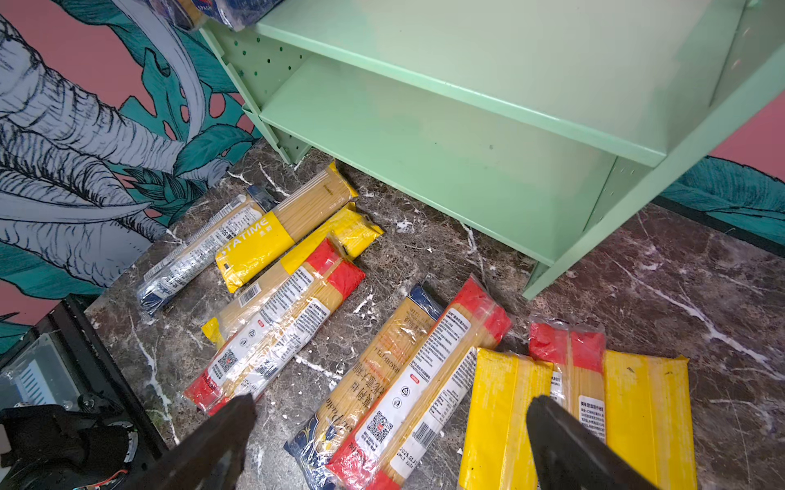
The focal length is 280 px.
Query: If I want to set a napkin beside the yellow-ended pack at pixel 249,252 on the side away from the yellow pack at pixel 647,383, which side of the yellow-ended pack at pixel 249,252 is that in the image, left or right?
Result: left
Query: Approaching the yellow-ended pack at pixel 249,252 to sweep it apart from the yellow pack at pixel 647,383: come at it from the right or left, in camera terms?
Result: right
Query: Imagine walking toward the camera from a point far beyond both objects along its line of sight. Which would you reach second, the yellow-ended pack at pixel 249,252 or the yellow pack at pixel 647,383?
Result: the yellow pack
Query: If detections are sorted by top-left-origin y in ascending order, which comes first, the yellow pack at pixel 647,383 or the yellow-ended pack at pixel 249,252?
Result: the yellow-ended pack
